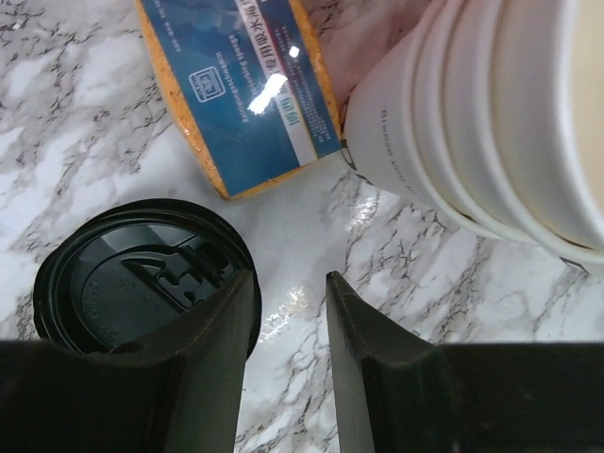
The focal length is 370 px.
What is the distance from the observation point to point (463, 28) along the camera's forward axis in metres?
0.083

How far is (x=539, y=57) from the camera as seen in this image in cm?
6.1

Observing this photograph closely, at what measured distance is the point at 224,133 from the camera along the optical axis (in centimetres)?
16.9

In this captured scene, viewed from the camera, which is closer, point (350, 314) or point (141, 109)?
point (350, 314)

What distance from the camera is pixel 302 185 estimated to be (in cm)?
21.6

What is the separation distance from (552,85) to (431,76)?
3.8cm

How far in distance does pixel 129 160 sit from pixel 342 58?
12.9 centimetres

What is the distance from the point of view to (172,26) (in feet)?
0.515

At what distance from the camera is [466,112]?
0.081 meters

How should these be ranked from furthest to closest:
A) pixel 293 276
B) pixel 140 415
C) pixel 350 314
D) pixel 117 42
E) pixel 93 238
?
pixel 293 276, pixel 117 42, pixel 93 238, pixel 350 314, pixel 140 415

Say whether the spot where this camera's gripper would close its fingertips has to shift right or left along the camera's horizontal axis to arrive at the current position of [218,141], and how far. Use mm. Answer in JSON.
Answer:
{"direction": "left", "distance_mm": 33}

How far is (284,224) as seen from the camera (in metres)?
0.217

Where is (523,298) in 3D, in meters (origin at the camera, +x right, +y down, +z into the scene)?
(0.160, 0.050, 0.269)

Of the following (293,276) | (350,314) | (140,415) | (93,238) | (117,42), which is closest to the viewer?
(140,415)

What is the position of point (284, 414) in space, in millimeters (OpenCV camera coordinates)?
(-13, 119, 238)

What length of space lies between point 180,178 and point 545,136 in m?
0.175

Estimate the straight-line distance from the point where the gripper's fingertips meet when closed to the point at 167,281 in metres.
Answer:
0.060

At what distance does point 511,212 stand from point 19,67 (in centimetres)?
21.7

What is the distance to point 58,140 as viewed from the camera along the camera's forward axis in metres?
0.183

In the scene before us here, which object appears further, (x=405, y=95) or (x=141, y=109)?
(x=141, y=109)

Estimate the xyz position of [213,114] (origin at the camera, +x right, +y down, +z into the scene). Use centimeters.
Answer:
(-4.1, -5.3, 16.7)

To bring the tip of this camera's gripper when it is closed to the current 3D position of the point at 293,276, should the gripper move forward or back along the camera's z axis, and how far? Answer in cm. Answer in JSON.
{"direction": "forward", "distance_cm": 7.5}

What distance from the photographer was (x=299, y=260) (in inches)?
8.79

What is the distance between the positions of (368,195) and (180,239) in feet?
0.378

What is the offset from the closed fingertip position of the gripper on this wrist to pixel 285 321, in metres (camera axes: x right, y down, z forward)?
(-0.005, 0.037, 0.079)

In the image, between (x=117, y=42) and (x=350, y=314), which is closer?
(x=350, y=314)

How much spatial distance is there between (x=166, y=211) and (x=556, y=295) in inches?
11.06
